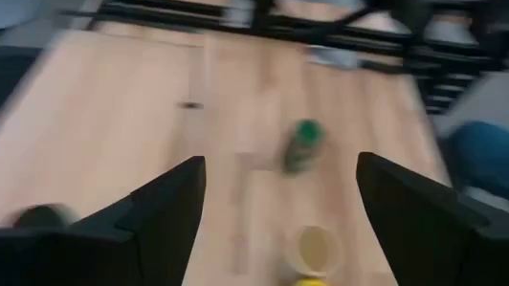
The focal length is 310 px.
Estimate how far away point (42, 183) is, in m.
0.318
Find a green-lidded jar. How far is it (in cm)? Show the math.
Pixel: (305, 141)
Edges: (290, 141), (316, 152)
Size in the image = sqrt((316 - 290)^2 + (152 - 141)^2) = 28 px
Physical size ≈ 4.4 cm
Depth = focal length * physical size / size in the image = 310 * 4.4 / 28 = 48.7 cm
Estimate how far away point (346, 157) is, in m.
0.582
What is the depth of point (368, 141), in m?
0.615
